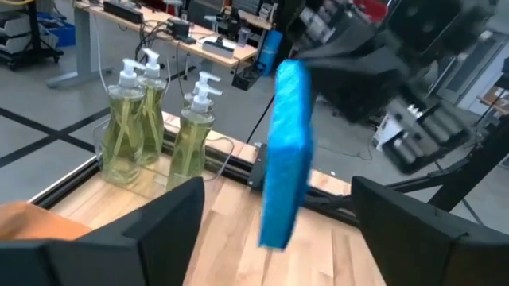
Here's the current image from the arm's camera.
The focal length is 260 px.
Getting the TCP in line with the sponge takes 0.0 inches to the right and 0.8 inches up.
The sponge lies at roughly 3.8 inches from the camera.
